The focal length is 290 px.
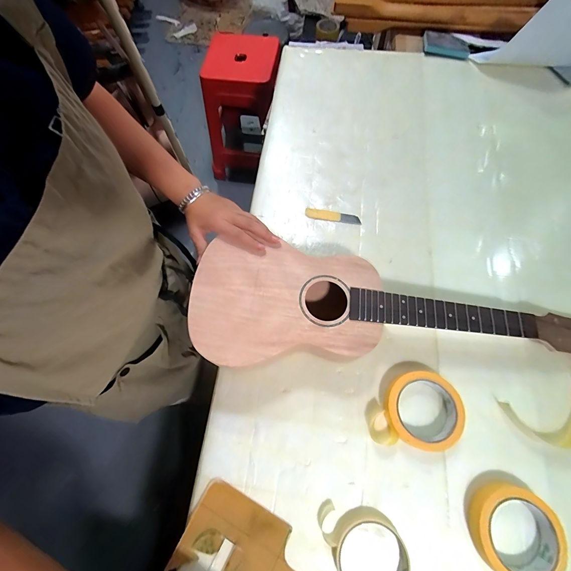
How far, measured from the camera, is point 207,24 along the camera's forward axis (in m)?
2.000

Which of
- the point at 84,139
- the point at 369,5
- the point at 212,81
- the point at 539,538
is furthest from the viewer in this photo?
the point at 212,81

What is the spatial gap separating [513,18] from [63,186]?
1051mm

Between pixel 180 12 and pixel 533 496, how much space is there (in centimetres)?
291.9

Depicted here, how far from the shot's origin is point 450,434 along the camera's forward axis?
0.385 meters

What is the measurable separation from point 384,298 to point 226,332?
0.222m

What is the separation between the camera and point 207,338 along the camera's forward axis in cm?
38.1

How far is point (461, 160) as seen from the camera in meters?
0.572

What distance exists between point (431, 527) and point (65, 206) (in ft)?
1.686

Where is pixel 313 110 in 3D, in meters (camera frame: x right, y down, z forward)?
(0.060, -0.377, 0.627)

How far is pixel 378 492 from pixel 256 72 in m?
1.331

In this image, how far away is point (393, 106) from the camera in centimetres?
61.5

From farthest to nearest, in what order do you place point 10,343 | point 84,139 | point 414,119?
point 414,119 > point 84,139 > point 10,343

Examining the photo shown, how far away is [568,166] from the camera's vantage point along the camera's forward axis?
58.9 cm

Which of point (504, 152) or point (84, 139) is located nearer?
point (84, 139)

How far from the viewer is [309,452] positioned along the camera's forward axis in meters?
0.400

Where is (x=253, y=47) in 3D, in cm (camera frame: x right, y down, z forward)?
(-12.5, -91.4, 112.2)

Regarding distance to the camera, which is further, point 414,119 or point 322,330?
point 414,119

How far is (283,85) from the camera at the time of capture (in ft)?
2.192

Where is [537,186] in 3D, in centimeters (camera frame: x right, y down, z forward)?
(50.8, -19.9, 58.8)

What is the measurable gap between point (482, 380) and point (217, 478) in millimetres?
400

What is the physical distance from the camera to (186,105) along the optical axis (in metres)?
1.777

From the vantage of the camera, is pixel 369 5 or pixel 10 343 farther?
pixel 369 5
